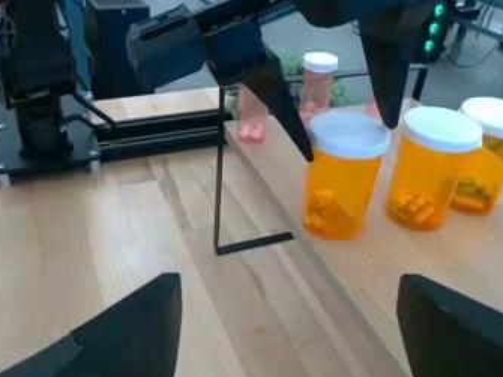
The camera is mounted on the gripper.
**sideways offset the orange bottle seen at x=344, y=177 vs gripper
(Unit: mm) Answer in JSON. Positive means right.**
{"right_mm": 48}

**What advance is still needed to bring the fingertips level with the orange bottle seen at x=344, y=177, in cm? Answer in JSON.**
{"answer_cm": 17.3}

